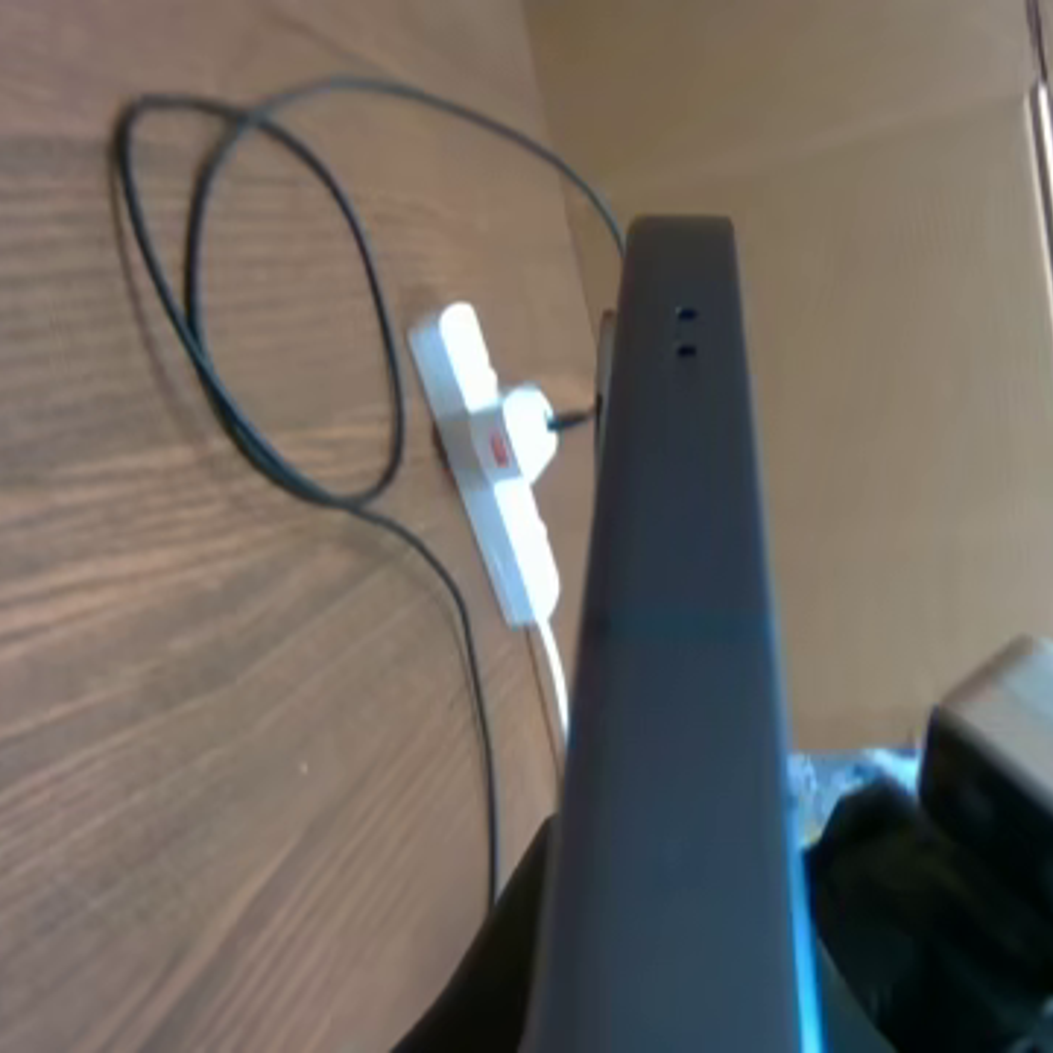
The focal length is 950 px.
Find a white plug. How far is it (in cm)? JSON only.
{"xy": [489, 425], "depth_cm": 56.1}
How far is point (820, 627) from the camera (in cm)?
97.6
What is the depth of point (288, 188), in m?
0.46
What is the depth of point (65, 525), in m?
0.30
